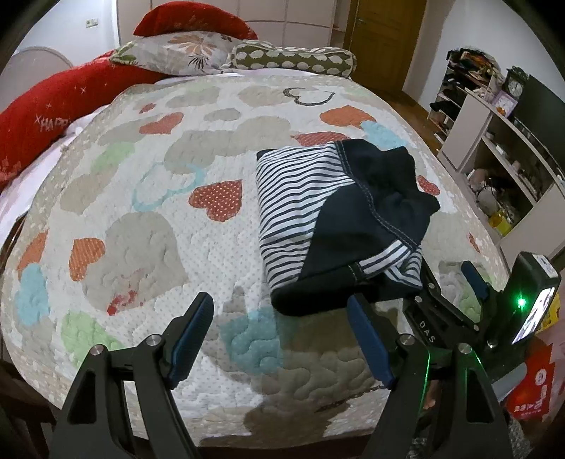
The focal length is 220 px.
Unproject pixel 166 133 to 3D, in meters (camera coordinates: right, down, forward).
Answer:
(-0.196, -0.178, 0.305)

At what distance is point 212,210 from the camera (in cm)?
21.4

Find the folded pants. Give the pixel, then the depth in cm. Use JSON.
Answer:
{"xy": [339, 218], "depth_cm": 15.6}

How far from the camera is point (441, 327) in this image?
127mm

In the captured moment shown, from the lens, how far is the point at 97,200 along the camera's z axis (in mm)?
215

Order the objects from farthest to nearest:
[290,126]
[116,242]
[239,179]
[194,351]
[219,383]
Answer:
[290,126], [239,179], [116,242], [219,383], [194,351]

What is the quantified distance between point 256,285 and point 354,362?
10.2 centimetres

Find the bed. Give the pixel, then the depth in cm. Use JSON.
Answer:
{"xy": [141, 211], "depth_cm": 20.8}

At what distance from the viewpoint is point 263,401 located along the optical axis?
0.425ft

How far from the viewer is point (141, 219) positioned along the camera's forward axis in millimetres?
202

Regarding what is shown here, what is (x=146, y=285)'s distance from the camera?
0.163 meters

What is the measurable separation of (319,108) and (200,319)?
1.376ft

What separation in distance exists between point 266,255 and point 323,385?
0.111 meters

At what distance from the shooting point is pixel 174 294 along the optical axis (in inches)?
6.39

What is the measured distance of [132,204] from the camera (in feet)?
0.700

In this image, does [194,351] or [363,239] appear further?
[363,239]

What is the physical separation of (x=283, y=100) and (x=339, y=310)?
0.413 meters

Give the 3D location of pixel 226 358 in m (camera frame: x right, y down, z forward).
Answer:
(-0.040, 0.090, 0.140)

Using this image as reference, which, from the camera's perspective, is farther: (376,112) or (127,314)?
(376,112)
